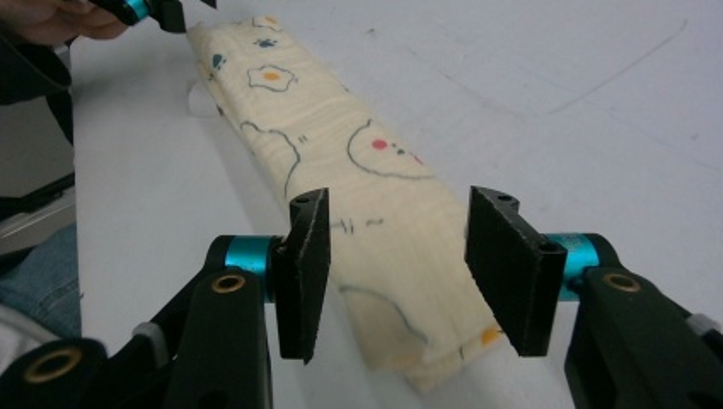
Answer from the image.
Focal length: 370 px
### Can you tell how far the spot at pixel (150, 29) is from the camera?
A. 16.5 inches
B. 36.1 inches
A

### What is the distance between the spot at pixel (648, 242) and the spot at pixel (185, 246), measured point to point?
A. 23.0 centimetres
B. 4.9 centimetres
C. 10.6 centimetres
A

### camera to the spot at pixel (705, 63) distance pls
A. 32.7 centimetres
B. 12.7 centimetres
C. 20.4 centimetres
C

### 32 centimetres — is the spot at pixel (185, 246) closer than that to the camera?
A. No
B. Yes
B

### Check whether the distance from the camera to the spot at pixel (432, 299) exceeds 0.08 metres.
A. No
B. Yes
B

